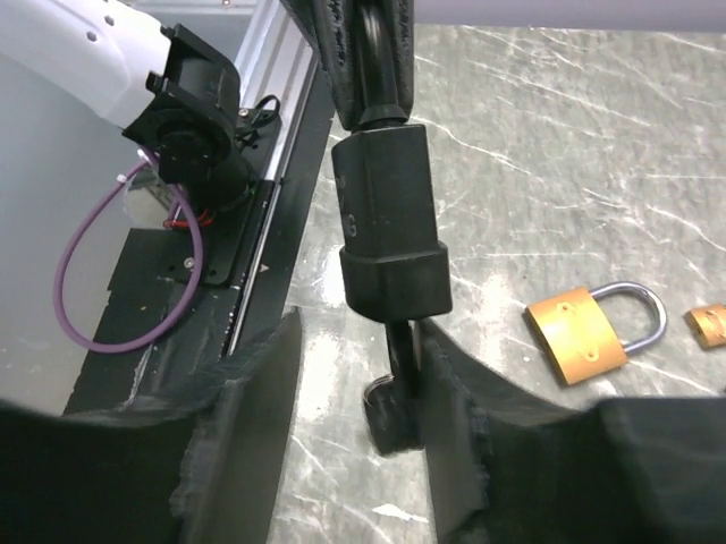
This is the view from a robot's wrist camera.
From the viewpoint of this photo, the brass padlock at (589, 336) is 0.335 m away.
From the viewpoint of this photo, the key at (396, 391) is 0.132 m away.
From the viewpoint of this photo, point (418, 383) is 0.129 m away.
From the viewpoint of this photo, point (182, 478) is 0.062 m away.
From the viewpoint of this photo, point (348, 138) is 0.114 m away.
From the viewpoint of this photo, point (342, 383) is 0.355 m away.
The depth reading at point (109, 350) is 0.374 m.
